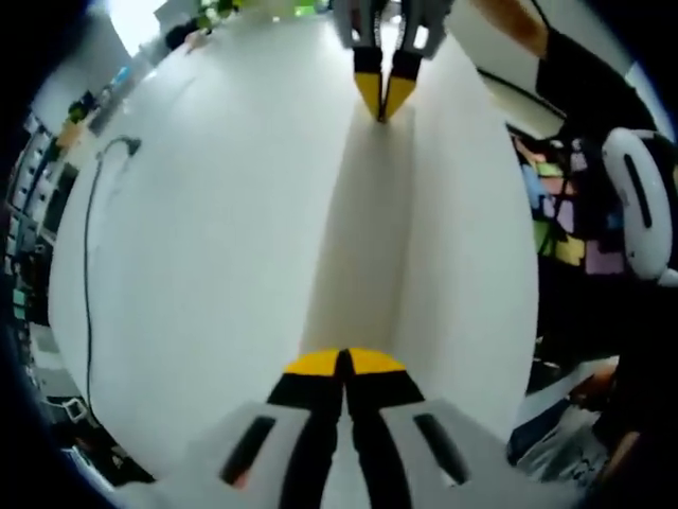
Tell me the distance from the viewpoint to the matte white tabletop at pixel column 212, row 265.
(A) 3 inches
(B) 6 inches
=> (B)
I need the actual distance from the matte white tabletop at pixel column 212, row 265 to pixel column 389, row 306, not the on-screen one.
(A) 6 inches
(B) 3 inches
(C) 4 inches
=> (A)
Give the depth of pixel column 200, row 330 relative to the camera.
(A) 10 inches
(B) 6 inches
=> (B)
